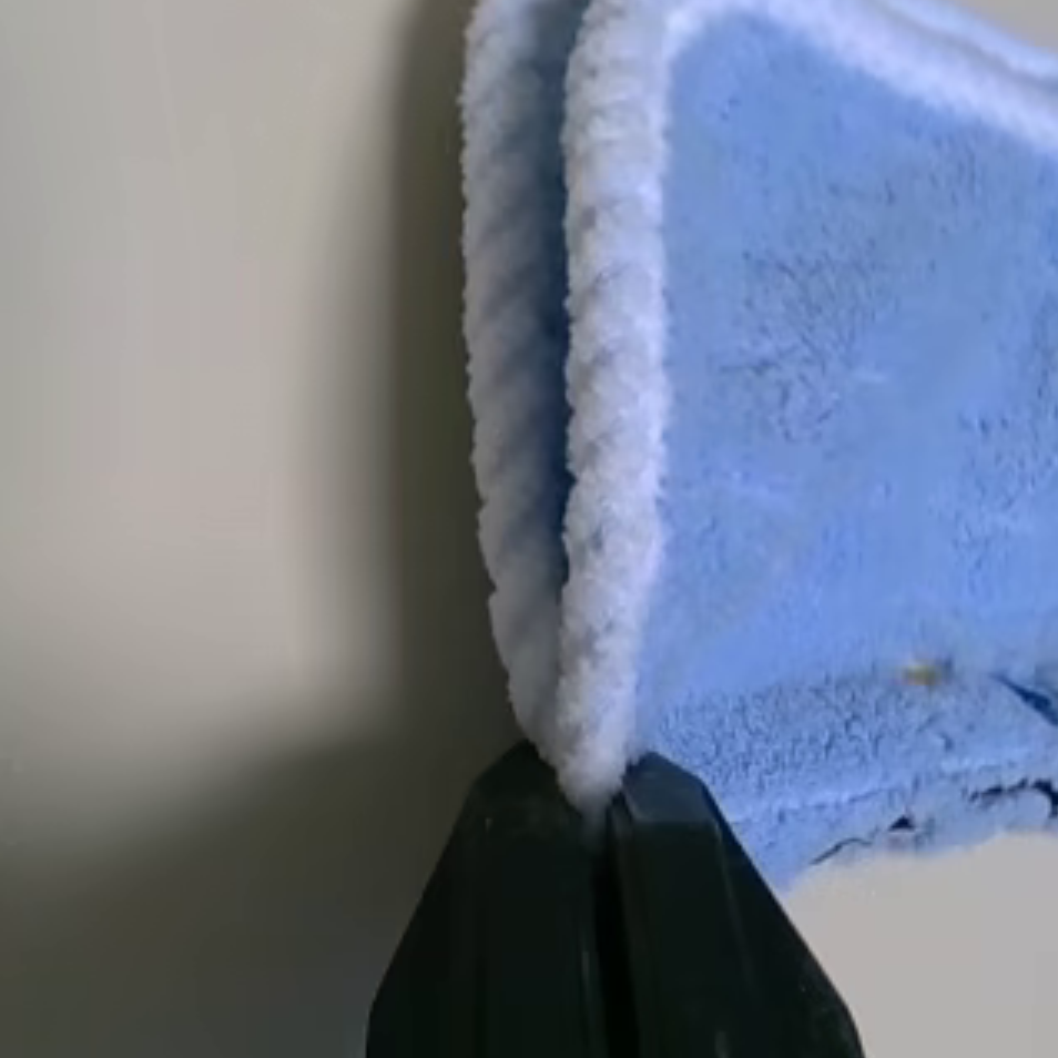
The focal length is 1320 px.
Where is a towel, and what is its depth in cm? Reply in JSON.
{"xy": [969, 457], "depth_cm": 15.2}
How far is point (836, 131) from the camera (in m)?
0.138
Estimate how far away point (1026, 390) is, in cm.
15.7
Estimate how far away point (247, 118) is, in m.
0.133
